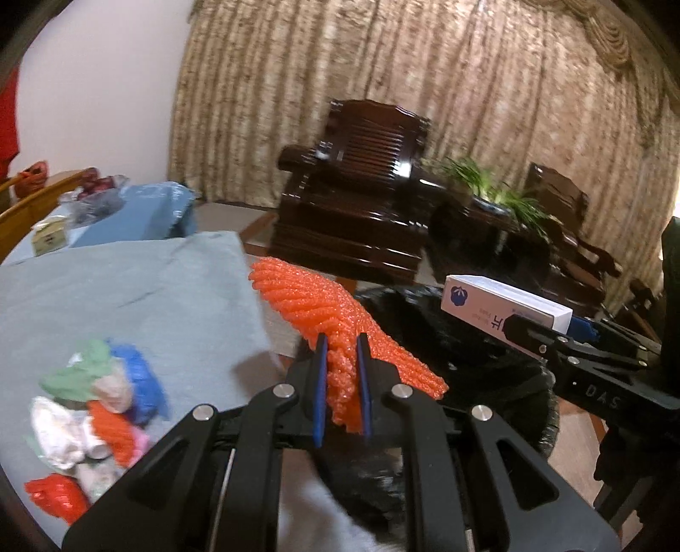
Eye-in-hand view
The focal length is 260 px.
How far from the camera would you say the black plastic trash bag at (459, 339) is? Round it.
I'd say 39 centimetres.
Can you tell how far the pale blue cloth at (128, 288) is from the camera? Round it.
The pale blue cloth at (128, 288) sits about 31 centimetres away.
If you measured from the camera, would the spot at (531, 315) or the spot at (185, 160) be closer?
The spot at (531, 315), I think.
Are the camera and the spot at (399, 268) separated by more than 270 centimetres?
nope
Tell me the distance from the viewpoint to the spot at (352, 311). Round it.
Somewhere near 15 centimetres.
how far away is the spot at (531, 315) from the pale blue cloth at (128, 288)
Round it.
Roughly 50 centimetres.
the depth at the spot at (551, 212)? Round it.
I'd say 144 centimetres.
